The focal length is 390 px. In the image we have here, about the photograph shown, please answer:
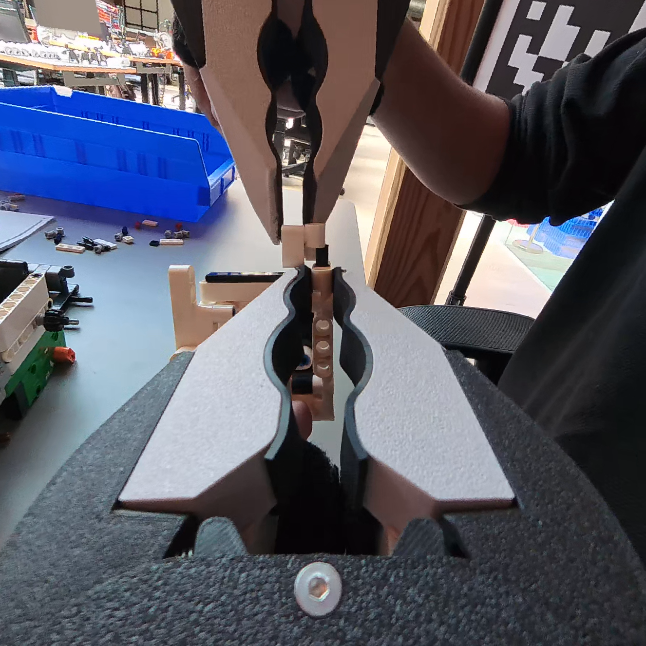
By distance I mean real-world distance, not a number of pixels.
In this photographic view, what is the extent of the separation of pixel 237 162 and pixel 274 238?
3.0cm

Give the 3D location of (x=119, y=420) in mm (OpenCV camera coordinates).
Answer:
(-41, 19, 79)

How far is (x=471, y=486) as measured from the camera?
67mm

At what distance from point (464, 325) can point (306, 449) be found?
1.379ft

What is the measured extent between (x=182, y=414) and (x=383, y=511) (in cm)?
4.3

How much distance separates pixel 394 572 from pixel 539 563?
0.02 meters

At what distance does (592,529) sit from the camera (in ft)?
0.20

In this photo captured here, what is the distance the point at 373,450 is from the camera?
73mm

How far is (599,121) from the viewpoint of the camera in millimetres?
288

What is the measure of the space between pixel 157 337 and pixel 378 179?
4173 mm

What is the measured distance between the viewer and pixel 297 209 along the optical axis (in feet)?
2.00

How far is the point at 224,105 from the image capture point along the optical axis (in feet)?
0.45

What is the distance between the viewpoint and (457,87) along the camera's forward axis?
29.8 cm

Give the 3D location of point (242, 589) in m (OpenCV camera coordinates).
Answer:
(-0.010, 0.034, 0.050)

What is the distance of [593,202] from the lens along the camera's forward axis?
33.6 centimetres

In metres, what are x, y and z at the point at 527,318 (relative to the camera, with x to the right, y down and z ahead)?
(0.272, -0.007, 0.521)

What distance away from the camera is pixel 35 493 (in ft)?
0.62
